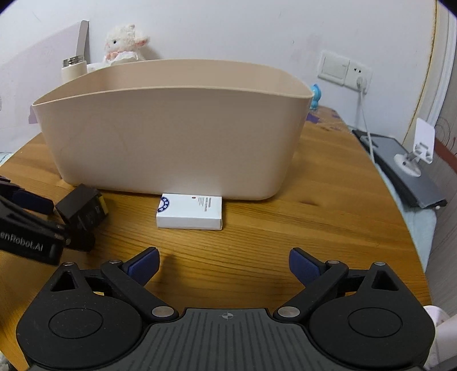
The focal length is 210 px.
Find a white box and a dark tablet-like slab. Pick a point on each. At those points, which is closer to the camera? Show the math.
White box: at (189, 211), depth ≈ 18.4 cm
Dark tablet-like slab: at (388, 156), depth ≈ 44.2 cm
Comparison: 18.4 < 44.2
Answer: white box
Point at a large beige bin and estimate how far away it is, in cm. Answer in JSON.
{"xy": [171, 137], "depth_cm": 15.4}
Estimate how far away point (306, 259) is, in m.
0.11
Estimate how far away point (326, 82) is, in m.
0.51
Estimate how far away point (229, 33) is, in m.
0.46
